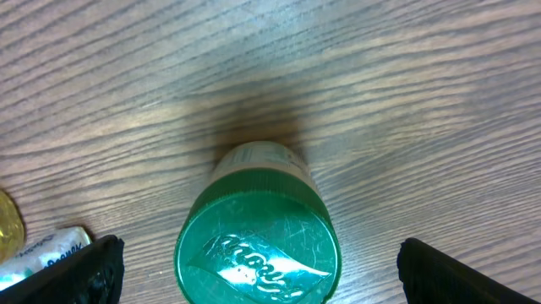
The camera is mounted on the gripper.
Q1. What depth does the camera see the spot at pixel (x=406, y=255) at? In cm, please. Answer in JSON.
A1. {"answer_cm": 9.1}

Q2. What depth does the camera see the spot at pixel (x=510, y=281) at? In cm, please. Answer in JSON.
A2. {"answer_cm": 20.7}

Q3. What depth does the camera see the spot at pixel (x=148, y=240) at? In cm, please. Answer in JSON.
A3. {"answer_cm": 19.6}

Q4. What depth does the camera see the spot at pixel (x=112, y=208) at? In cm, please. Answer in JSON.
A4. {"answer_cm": 19.0}

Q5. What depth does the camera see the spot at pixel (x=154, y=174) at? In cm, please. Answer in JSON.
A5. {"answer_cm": 18.4}

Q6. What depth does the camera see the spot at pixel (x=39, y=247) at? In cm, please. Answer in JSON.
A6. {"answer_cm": 16.4}

